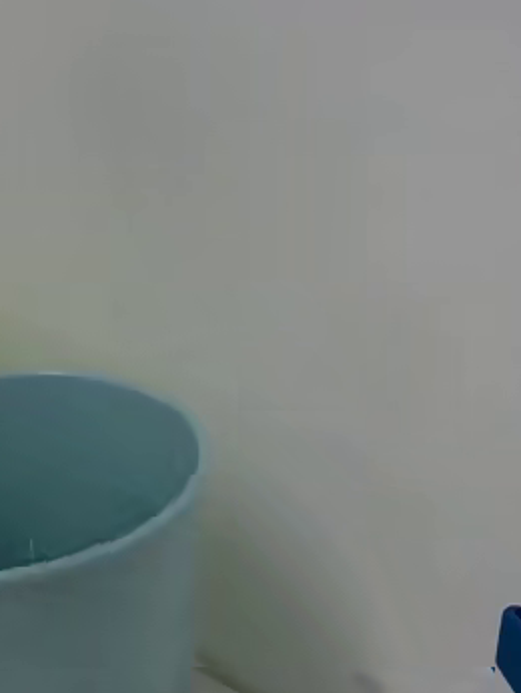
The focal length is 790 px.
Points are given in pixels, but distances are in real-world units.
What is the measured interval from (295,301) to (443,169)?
9.1 centimetres

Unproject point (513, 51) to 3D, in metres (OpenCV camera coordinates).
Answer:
(0.088, -0.103, 0.293)

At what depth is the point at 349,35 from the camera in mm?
323

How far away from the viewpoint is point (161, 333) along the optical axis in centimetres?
42.4

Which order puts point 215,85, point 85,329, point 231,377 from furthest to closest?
point 85,329 > point 231,377 > point 215,85

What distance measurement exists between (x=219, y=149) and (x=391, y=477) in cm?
17.2

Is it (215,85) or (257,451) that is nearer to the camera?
(215,85)

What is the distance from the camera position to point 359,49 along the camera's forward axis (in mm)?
323

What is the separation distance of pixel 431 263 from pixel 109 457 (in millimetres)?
168

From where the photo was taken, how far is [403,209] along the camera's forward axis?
331 millimetres

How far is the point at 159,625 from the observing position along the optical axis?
274 millimetres

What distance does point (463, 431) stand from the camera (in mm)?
343

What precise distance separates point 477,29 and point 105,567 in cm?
22.9

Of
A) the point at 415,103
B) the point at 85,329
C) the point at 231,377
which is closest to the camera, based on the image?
the point at 415,103

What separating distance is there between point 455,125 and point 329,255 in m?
0.076

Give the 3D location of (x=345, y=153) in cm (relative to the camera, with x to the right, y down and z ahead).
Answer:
(3.5, -7.9, 33.8)

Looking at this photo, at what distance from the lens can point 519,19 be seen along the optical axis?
0.950 ft

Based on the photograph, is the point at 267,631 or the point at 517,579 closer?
the point at 517,579

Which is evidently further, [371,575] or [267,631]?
[267,631]

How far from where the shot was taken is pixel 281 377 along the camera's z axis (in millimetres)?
389

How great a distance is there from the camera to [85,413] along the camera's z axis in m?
0.367

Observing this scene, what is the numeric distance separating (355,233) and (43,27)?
20.1cm

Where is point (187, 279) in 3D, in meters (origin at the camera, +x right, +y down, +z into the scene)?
(-0.037, -0.033, 0.404)
